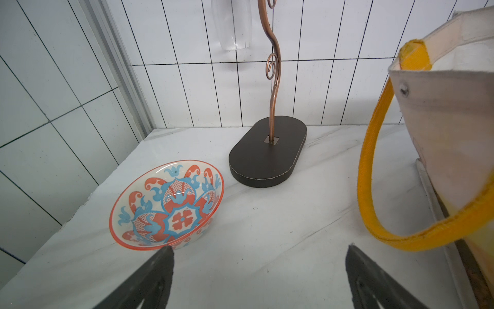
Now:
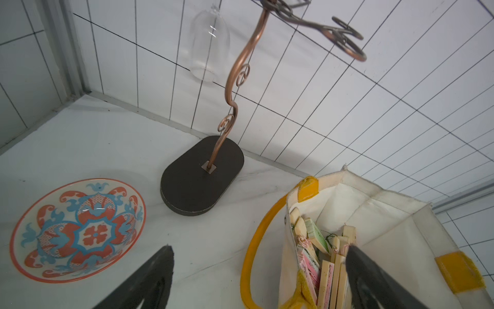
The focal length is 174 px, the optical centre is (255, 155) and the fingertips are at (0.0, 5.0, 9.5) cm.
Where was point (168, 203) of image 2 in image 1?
[243, 178]
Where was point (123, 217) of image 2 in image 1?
[203, 199]
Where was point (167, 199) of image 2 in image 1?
[241, 174]
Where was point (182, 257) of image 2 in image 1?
[277, 228]
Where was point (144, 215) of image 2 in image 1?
[222, 181]
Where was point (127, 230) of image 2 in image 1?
[210, 208]
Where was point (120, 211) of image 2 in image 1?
[199, 194]
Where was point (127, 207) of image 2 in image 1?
[204, 186]
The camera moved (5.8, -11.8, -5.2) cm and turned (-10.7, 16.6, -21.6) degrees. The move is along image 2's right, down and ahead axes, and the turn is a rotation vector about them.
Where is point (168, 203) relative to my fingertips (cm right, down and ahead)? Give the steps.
Match in image 1: (243, 178)
Lens distortion: small
Corrected for the turn = (243, 178) rotated by (10.7, -16.6, 21.6) degrees = (189, 130)
Disparity in y = 130 - 203 = -73 px
Pixels from centre = 130 - 155 = -25 px
Depth = (focal length · move down - pixels from centre · move ahead) / disparity = (174 · (-11.8) - (-25) · (-5.2)) / (-73) = (-2053.2 - 130) / (-73) = -2183.2 / (-73) = 29.9 cm
Right of the camera ≈ -15.1 cm
Down from the camera ≈ 7.8 cm
From the fingertips = (right, down, depth) - fingertips = (-15.1, 7.8, 29.9) - (0.0, 5.0, 9.5) = (-15.1, 2.8, 20.4) cm
Between the fingers? no
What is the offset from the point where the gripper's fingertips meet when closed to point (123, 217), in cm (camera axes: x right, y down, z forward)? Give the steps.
Match in image 1: (203, 199)
Lens distortion: small
Corrected for the turn = (203, 199) rotated by (10.7, -16.6, 21.6) degrees = (135, 135)
Disparity in y = 135 - 217 = -82 px
Pixels from centre = 135 - 155 = -20 px
Depth = (focal length · move down - pixels from centre · move ahead) / disparity = (174 · (-11.8) - (-20) · (-5.2)) / (-82) = (-2053.2 - 104) / (-82) = -2157.2 / (-82) = 26.3 cm
Right of the camera ≈ -20.2 cm
Down from the camera ≈ 8.9 cm
From the fingertips = (right, down, depth) - fingertips = (-20.2, 8.9, 26.3) - (0.0, 5.0, 9.5) = (-20.2, 3.9, 16.8) cm
Between the fingers? no
